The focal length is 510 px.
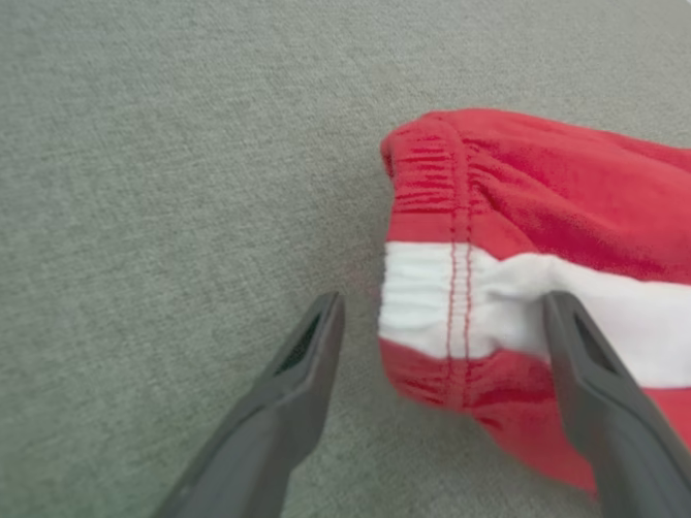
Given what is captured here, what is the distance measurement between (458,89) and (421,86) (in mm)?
18

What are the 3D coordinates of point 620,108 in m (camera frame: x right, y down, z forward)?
(0.149, -0.083, 0.255)

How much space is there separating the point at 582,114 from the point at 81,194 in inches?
8.45

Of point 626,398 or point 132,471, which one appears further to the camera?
point 132,471

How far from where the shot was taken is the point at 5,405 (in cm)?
10.5

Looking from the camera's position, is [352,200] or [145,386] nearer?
[145,386]

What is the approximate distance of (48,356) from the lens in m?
0.112

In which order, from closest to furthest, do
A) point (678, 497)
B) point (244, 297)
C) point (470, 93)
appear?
point (678, 497) → point (244, 297) → point (470, 93)

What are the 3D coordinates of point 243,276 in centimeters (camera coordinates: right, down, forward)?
(-2.6, 0.4, 13.5)

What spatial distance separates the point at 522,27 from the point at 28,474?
11.24 inches

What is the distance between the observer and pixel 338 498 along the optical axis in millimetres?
114

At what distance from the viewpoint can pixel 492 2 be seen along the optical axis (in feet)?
0.902

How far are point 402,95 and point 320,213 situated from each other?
7.2 centimetres

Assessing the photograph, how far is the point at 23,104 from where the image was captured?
143mm

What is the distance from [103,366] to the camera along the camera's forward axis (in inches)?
4.49

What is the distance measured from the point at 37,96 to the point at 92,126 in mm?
16

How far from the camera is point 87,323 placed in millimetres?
117

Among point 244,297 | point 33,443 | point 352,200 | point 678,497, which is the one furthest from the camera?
point 352,200

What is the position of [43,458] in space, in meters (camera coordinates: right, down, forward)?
(-0.055, 0.037, 0.103)

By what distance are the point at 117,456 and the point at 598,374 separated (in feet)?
0.300

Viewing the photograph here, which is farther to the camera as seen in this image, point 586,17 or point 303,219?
point 586,17

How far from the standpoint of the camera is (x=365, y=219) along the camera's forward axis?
0.157m

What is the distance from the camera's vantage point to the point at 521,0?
0.292 meters
